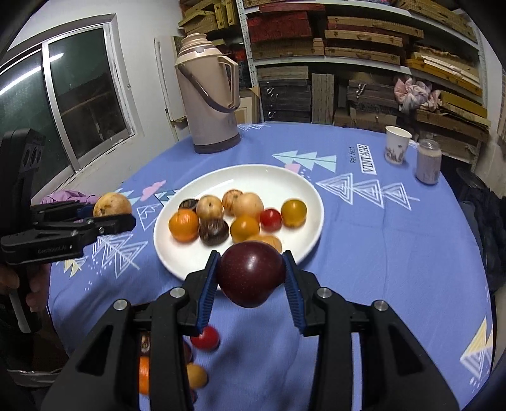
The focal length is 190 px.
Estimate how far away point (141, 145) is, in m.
1.29
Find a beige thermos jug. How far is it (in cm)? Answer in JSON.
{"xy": [210, 95], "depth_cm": 46.2}
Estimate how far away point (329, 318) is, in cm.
5.8
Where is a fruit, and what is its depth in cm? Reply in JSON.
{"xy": [111, 205], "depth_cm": 15.4}
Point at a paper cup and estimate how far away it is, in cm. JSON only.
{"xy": [397, 144], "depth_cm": 34.6}
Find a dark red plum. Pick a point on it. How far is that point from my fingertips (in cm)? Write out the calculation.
Where the fingertips would meet: pixel (251, 261), depth ≈ 12.9 cm
Dark red plum: pixel (251, 273), depth ≈ 9.4 cm
Forward = object depth − fingertip depth = 9.4 − 12.9 = -3.5 cm
Right of the fingertips ≈ 0.0 cm
Down from the fingertips ≈ -0.4 cm
Total distance = √(forward² + right² + down²) = √((-3.5)² + 0.0² + (-0.4)²) = 3.5 cm
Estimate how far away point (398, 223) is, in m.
0.25
